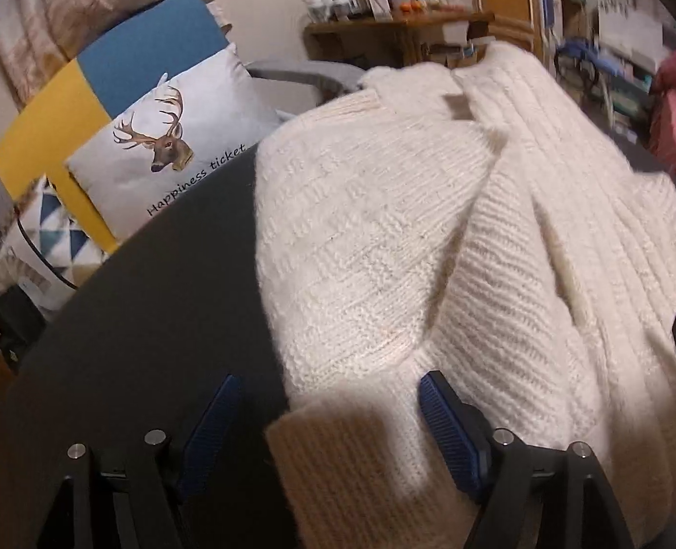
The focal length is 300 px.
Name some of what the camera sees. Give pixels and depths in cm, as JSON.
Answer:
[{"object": "ribbed cuff", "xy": [361, 485], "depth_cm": 8.7}]

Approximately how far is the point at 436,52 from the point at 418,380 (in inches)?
43.94

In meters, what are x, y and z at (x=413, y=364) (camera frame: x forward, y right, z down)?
(0.113, 0.030, 0.036)

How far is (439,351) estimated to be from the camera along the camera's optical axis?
112 mm

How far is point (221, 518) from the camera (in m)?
0.110

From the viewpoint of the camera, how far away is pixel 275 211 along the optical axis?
0.604ft

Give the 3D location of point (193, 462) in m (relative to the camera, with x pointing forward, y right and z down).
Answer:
(0.064, -0.040, 0.051)

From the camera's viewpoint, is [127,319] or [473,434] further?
[127,319]

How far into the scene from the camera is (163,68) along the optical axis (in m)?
0.560

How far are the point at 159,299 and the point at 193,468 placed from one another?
193 millimetres

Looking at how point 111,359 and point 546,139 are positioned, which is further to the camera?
point 111,359

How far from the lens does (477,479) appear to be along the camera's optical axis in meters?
0.059

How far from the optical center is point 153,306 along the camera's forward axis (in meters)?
0.216

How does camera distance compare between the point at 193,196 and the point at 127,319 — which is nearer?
the point at 127,319

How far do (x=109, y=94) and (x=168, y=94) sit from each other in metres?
0.202

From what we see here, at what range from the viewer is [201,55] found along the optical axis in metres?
0.599

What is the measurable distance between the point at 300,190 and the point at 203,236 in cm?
11.6

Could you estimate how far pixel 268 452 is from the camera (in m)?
0.127
